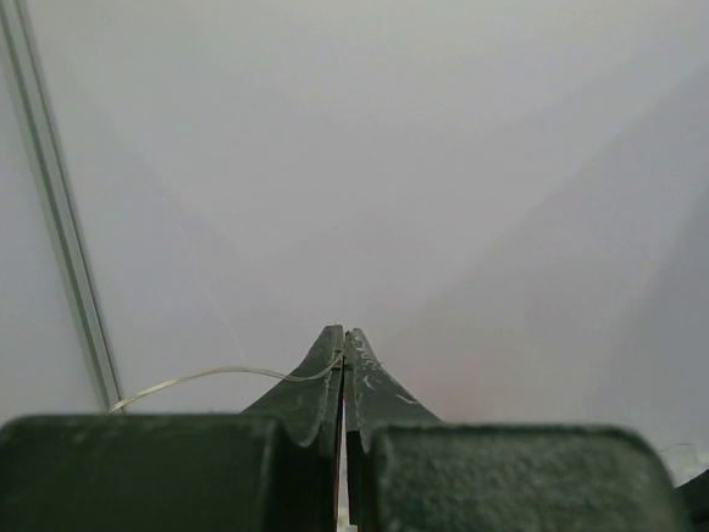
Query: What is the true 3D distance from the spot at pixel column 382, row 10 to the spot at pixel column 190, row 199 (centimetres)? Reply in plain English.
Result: Looks like 37.2 cm.
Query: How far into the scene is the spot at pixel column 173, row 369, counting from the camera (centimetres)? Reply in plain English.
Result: I'd say 77.2 cm.
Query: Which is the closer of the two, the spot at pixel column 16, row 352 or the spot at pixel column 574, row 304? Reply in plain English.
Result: The closer one is the spot at pixel column 16, row 352.
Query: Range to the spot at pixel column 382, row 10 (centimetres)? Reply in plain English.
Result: Depth: 64.1 cm.
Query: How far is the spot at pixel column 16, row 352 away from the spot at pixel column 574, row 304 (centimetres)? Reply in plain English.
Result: Around 85.1 cm.
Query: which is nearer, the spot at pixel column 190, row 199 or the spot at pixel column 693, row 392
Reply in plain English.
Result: Pretty sure it's the spot at pixel column 190, row 199.
